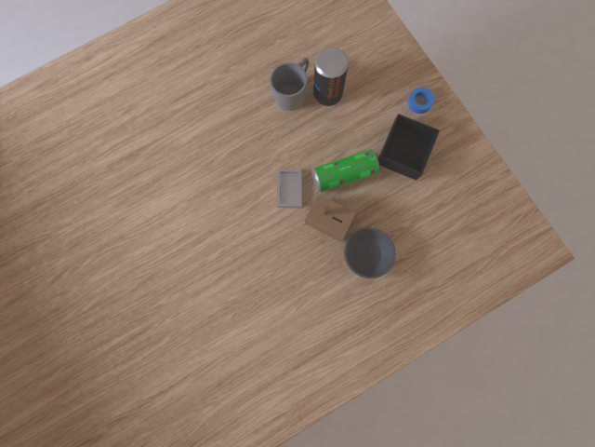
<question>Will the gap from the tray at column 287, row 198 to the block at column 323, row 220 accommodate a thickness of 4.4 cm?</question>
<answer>No</answer>
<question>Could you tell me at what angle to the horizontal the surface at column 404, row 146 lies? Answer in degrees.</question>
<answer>0</answer>
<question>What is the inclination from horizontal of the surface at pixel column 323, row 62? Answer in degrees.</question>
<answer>1</answer>
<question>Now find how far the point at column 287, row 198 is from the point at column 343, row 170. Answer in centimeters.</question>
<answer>13.1</answer>
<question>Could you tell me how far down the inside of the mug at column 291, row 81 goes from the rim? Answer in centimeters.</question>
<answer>7.2</answer>
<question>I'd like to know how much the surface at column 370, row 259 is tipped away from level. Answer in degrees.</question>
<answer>0</answer>
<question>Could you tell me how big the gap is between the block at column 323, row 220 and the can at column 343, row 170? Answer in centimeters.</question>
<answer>1.5</answer>
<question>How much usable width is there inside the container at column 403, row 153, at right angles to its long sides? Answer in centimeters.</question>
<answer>8.6</answer>
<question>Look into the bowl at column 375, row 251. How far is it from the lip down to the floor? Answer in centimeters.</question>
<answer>3.1</answer>
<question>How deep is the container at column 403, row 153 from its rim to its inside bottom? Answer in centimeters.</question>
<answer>4.0</answer>
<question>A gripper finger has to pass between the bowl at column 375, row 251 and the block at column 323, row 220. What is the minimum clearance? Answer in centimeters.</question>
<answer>0.8</answer>
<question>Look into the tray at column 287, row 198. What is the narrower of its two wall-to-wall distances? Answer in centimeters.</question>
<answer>4.0</answer>
